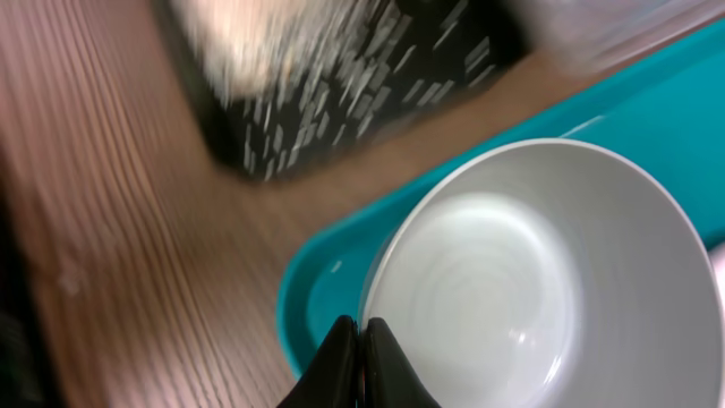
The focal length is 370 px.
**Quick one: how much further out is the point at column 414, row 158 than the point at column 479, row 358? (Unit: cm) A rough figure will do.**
Approximately 8 cm.

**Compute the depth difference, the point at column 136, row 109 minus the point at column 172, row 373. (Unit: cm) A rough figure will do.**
Approximately 3 cm.

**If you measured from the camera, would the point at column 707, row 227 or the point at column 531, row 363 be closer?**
The point at column 531, row 363.

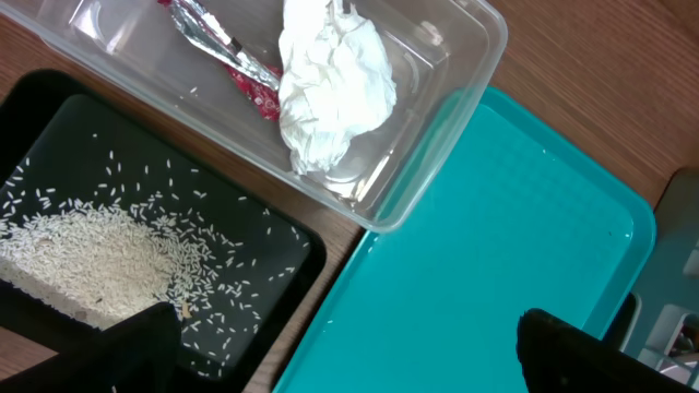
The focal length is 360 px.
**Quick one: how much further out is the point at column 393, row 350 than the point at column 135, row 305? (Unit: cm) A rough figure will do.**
Approximately 5 cm.

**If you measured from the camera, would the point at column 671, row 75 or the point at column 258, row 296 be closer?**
The point at column 258, row 296.

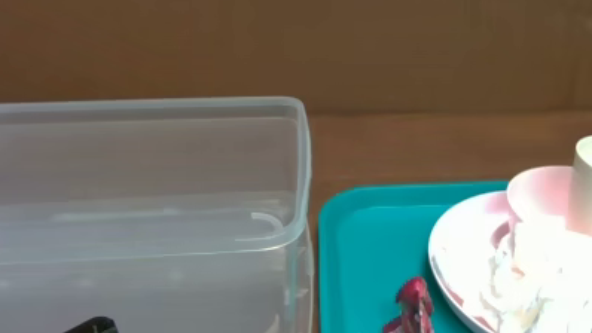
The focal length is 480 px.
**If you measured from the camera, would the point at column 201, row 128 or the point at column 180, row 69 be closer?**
The point at column 201, row 128.

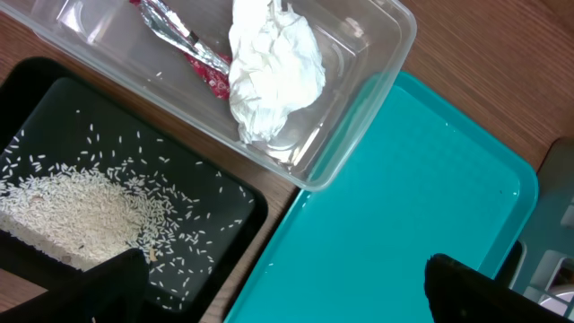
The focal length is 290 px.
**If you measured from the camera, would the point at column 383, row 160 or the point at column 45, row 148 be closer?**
The point at column 45, row 148.

